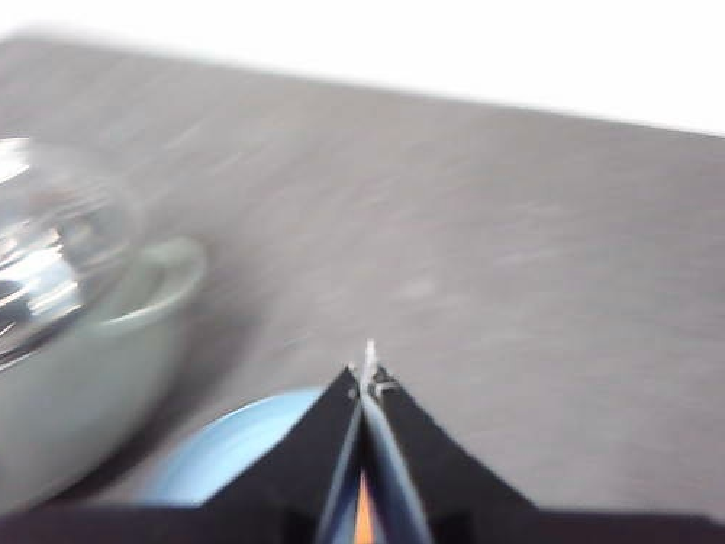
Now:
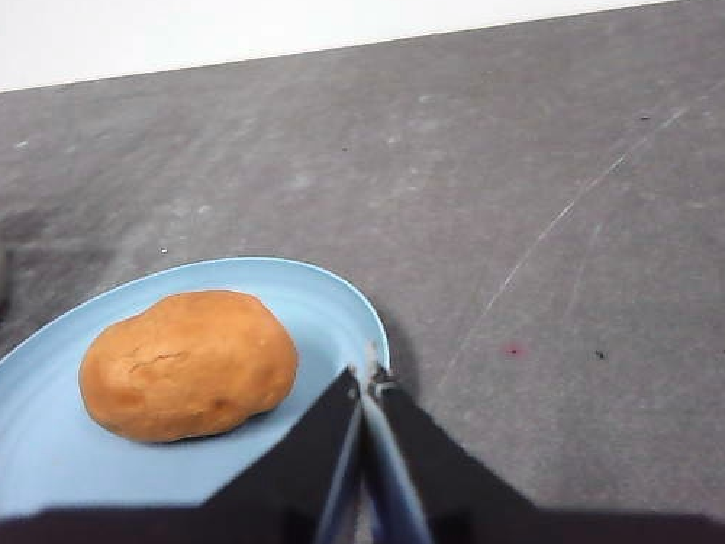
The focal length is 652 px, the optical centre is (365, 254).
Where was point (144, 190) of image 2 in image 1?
[284, 248]
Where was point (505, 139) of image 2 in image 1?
[608, 299]
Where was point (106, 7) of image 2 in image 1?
[267, 4]
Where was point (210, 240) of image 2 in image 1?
[338, 336]
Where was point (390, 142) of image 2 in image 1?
[505, 263]
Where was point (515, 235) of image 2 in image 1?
[594, 429]
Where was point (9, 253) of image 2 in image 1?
hidden
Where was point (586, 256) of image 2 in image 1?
[648, 477]
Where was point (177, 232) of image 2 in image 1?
[310, 316]
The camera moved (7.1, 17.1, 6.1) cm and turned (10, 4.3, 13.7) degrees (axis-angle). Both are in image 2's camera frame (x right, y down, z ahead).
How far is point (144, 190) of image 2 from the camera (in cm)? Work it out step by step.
Match in image 1: (284, 248)
Lens distortion: small
Corrected for the turn = (284, 248) rotated by (-10, -4.3, -13.7) degrees = (247, 388)
Parallax in y = 388 - 190 = 198 px
Pixels from centre = 388 - 254 = 134 px
Depth = (focal length × move down - pixels from centre × move ahead) / parallax = (652 × 17.1 - 134 × 6.1) / 198 = (11149.2 - 817.4) / 198 = 10331.8 / 198 = 52.2 cm
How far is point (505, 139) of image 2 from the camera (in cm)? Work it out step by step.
Match in image 1: (608, 299)
Lens distortion: small
Corrected for the turn = (608, 299) rotated by (-10, -4.3, -13.7) degrees = (575, 359)
Parallax in y = 359 - 139 = 220 px
Pixels from centre = 359 - 254 = 105 px
Depth = (focal length × move down - pixels from centre × move ahead) / parallax = (652 × 17.1 - 105 × 6.1) / 220 = (11149.2 - 640.5) / 220 = 10508.7 / 220 = 47.8 cm
